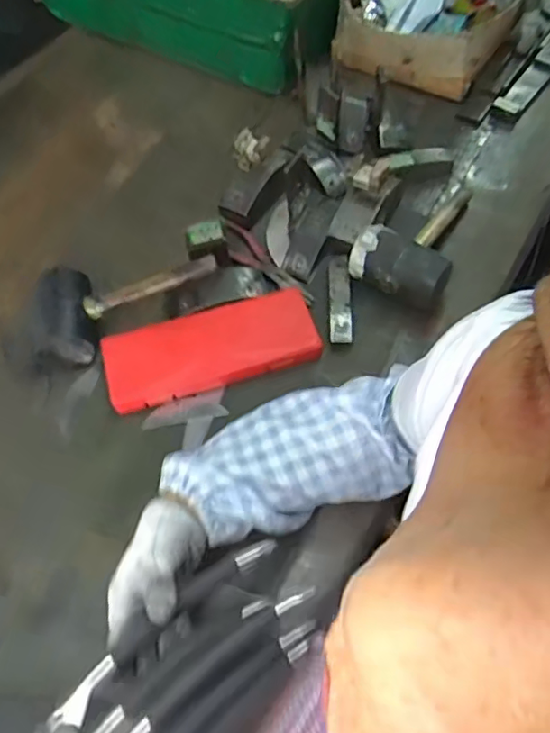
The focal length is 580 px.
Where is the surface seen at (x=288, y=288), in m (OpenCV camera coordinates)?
(0.017, -0.103, 0.768)

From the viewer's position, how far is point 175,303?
0.764 meters

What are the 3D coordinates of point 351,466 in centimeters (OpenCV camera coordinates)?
(6.8, 8.9, 52.1)

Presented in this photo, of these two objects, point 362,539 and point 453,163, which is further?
point 453,163

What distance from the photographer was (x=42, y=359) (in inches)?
27.03

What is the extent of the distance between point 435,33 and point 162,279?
64.7cm

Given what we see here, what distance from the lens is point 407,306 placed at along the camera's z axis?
0.768 meters

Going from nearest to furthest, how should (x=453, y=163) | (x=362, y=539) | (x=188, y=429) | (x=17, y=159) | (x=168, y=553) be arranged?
(x=168, y=553) → (x=362, y=539) → (x=188, y=429) → (x=453, y=163) → (x=17, y=159)

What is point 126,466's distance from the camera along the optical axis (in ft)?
2.149

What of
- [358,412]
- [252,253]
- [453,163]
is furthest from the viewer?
[453,163]

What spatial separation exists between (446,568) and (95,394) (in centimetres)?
66.6

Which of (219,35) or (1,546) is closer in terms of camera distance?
(1,546)

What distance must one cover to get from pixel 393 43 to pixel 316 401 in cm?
70.6

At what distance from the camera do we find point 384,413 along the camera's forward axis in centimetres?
51.8

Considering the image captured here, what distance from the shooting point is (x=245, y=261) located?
2.605 feet

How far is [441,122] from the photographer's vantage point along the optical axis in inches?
37.49

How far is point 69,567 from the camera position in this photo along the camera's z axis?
1.977 ft

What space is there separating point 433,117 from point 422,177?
0.526ft

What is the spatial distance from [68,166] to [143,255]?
303 mm

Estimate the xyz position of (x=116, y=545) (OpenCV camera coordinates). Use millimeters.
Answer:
(-164, 185, 603)

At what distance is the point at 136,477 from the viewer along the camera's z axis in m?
0.644

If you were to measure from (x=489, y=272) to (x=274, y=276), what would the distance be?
29.4cm

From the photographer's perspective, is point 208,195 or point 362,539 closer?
point 362,539
